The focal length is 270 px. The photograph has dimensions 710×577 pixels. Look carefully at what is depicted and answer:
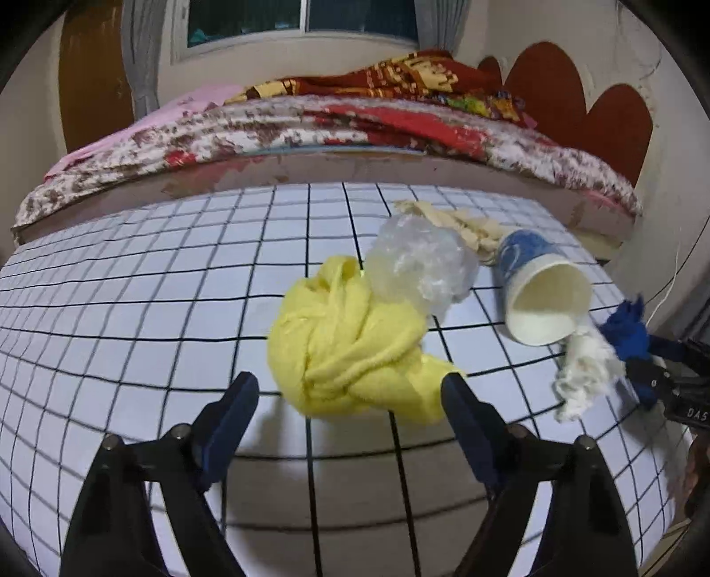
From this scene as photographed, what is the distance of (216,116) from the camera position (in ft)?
1.069

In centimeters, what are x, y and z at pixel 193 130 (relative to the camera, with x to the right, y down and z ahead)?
(-24.8, -27.7, 32.2)

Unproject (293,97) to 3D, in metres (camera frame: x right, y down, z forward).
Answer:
(-0.183, -0.705, 0.727)

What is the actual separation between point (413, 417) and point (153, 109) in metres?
2.105

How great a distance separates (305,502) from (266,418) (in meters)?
0.051

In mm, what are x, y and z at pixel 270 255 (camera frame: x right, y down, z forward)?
(-69, -42, 232)

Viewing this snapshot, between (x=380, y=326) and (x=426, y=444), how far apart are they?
0.072 meters

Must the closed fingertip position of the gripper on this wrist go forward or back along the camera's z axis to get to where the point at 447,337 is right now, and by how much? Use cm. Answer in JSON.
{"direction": "forward", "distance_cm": 4.7}

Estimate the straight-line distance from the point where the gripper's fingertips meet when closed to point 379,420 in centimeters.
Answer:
3.5

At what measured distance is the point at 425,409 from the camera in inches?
5.30

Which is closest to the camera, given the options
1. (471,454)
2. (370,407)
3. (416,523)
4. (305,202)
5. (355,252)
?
(471,454)

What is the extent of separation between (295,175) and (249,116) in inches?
5.15

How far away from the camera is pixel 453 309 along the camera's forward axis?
19.5 cm

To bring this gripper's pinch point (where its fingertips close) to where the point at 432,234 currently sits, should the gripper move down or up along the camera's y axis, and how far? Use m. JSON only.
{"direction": "up", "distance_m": 0.080}

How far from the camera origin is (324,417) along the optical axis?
0.137 metres

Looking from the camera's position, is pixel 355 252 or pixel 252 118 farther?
pixel 252 118

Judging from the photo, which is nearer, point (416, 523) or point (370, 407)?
point (416, 523)

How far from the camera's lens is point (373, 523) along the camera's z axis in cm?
9.7

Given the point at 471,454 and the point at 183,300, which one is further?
the point at 183,300

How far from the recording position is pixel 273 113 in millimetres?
337

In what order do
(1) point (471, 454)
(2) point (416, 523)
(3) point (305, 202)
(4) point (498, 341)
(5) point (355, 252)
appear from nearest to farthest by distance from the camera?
(1) point (471, 454) < (2) point (416, 523) < (4) point (498, 341) < (5) point (355, 252) < (3) point (305, 202)

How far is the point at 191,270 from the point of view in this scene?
0.704 ft

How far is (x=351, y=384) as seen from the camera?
0.122 m

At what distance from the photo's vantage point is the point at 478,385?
15.1cm

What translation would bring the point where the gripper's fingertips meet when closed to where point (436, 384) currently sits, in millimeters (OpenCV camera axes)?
(52, 12, 15)

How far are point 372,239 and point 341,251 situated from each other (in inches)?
1.44

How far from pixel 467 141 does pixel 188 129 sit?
0.473m
